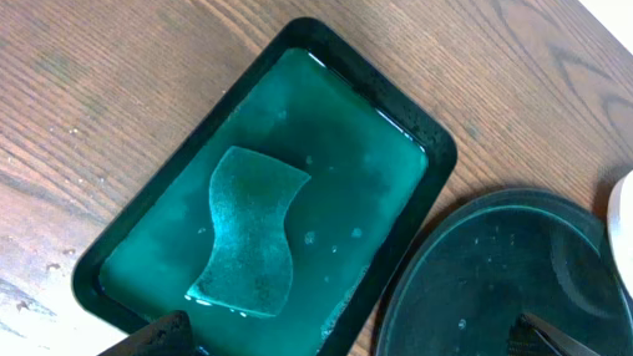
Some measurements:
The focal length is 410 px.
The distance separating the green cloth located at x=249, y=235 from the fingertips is 23.7 cm.
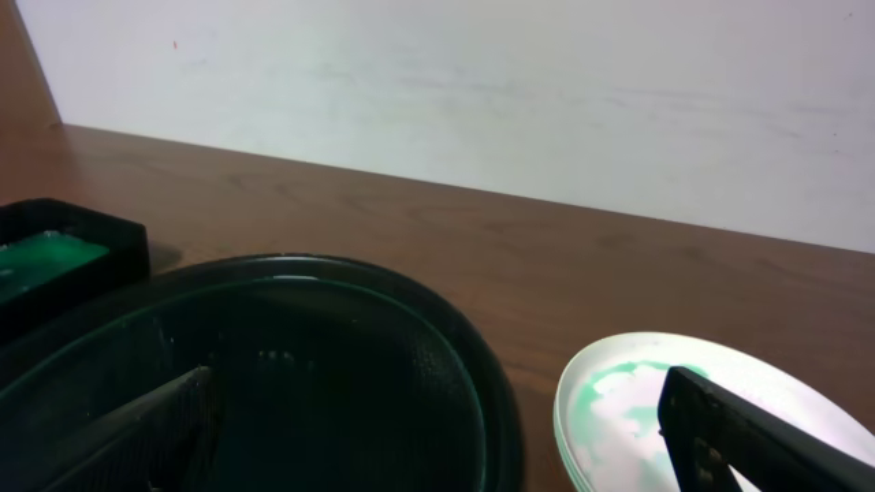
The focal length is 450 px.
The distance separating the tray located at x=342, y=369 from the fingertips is 24.4 cm.
